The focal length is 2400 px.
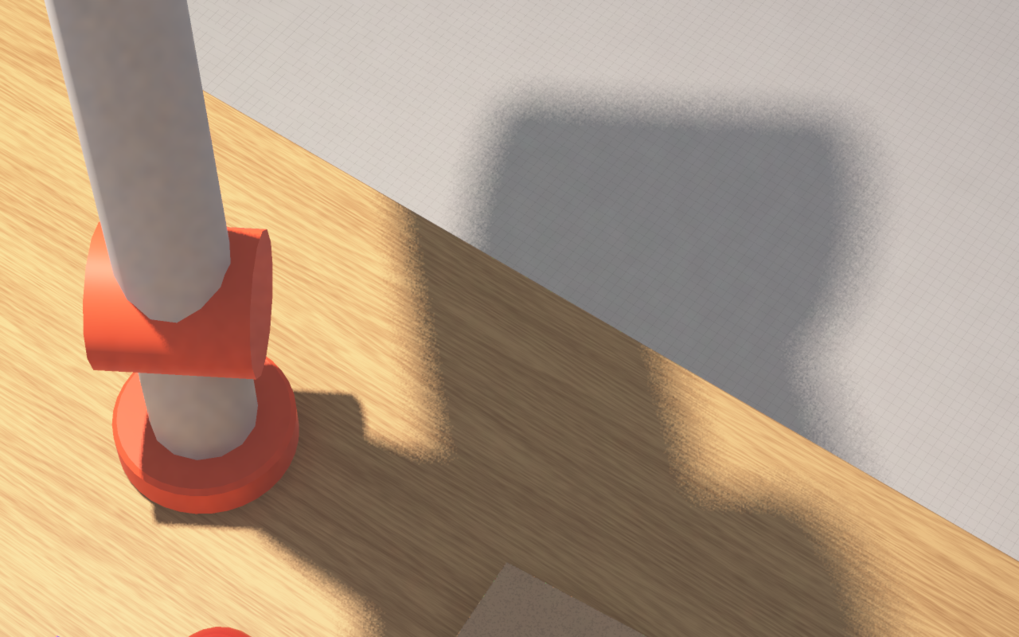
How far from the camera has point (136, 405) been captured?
184.9cm

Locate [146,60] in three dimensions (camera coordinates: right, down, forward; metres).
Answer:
(-0.217, -0.154, 1.434)

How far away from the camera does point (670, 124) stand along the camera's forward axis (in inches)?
113.01

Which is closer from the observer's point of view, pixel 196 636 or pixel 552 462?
pixel 196 636

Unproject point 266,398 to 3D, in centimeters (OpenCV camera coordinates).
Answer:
(-18.7, 6.2, 185.2)

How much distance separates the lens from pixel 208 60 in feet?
9.605

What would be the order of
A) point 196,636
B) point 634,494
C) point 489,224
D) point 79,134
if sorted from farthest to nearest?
1. point 489,224
2. point 634,494
3. point 196,636
4. point 79,134

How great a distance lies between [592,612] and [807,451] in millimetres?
229

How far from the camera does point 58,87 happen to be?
6.795 feet

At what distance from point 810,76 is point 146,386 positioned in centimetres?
135.3

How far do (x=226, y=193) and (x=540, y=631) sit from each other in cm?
49.1

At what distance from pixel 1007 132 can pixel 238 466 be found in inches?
53.38

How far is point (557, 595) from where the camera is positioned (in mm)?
1771

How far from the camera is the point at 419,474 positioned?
1.855m

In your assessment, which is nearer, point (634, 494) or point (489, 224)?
point (634, 494)

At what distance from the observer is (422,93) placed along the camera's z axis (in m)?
2.898

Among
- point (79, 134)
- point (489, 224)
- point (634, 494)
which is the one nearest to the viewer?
point (79, 134)

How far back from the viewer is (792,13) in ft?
9.736

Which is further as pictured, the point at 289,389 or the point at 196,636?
the point at 289,389

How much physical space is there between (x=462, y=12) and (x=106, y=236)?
1.406 metres

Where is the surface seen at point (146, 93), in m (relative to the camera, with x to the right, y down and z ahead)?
(-0.221, -0.137, 1.459)

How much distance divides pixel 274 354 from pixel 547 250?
0.888 metres

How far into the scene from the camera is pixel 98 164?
1.529m
